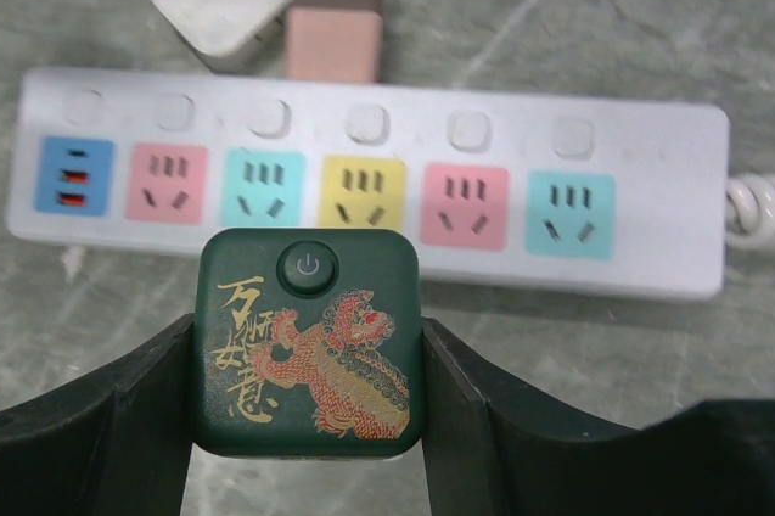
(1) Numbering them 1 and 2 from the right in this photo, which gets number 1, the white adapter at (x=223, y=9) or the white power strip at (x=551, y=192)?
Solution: the white power strip
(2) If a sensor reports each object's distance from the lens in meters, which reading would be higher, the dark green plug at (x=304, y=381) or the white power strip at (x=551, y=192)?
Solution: the white power strip
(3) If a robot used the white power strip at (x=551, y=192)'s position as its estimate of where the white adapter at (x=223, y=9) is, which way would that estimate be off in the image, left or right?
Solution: right
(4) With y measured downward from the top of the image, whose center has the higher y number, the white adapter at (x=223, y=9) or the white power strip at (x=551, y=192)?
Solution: the white power strip
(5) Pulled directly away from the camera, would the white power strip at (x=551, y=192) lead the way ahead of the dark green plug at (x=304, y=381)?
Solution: yes
